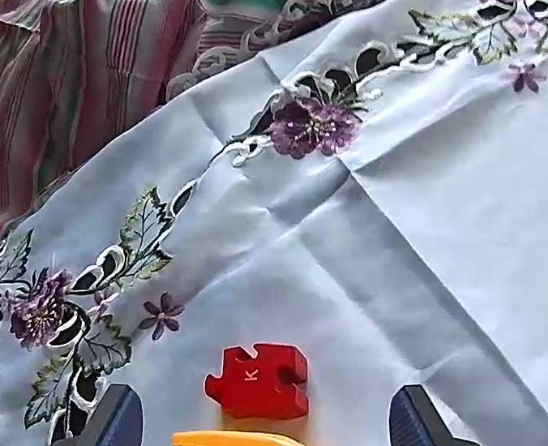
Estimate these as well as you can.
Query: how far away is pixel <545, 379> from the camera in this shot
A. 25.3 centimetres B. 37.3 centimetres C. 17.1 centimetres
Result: C
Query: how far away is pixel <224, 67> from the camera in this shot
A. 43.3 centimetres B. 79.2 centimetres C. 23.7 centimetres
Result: A
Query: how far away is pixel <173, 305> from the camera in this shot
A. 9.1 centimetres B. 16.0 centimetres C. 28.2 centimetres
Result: C
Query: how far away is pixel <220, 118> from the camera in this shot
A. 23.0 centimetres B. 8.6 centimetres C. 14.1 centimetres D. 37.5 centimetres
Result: D
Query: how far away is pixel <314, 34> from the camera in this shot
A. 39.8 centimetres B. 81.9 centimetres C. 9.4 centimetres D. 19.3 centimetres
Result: A
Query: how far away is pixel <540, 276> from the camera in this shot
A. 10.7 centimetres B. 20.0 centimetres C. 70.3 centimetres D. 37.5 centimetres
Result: B
